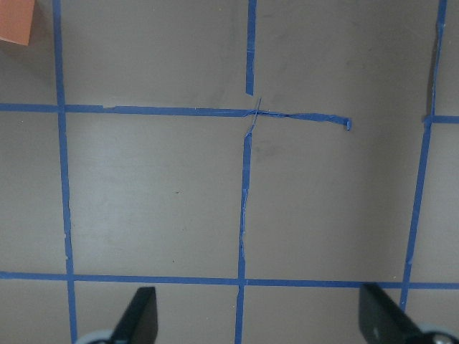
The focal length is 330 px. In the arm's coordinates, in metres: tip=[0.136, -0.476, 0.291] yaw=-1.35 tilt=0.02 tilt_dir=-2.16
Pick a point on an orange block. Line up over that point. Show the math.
Orange block: pixel (16, 12)
Where the gripper would land: (239, 190)
Gap right in the image ~ -0.255 m
Gap up in the image ~ 0.222 m
Image right, in the arm's axes = (cos(yaw), sin(yaw)) = (cos(-1.35), sin(-1.35)) = (0.219, -0.976)
Image up, in the arm's axes = (-sin(yaw), cos(yaw)) = (0.976, 0.219)
Move = gap right * image right + gap up * image up = -0.255 * (0.219, -0.976) + 0.222 * (0.976, 0.219) = (0.161, 0.297) m
Goal = tip + move = (0.136, -0.476) + (0.161, 0.297) = (0.297, -0.179) m
Length of the move = sqrt(0.161**2 + 0.297**2) = 0.338 m
Already lined up (within 0.02 m)? 0.338 >= 0.02, so no
